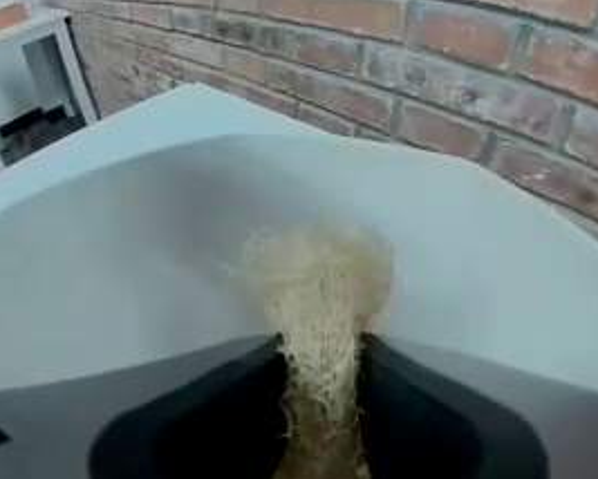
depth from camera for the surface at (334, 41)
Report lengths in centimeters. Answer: 39.0 cm.
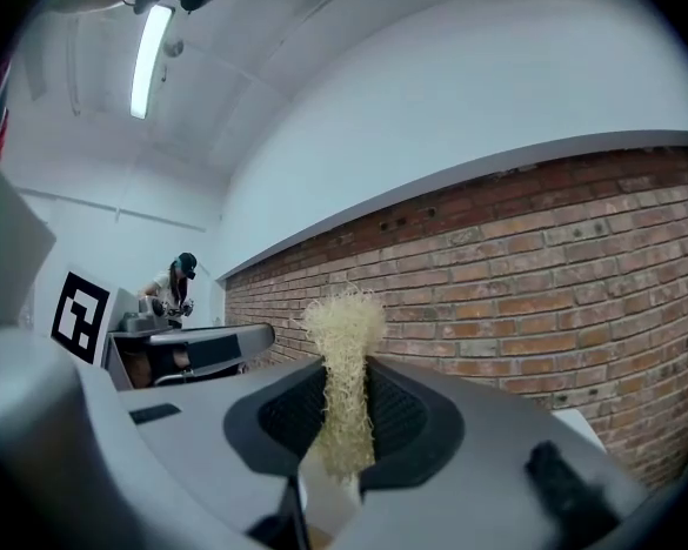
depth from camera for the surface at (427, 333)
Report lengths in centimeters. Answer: 55.5 cm.
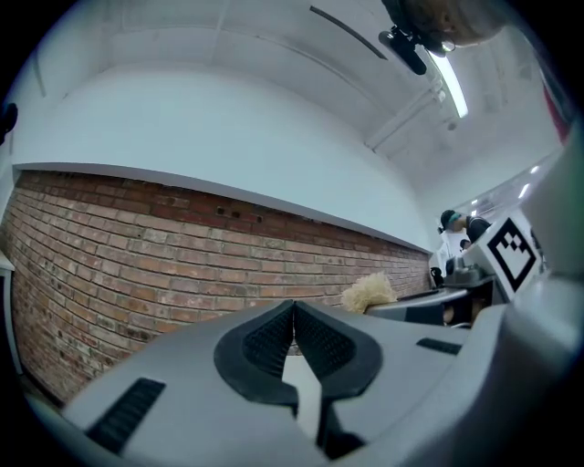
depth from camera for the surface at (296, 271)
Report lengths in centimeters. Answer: 70.8 cm.
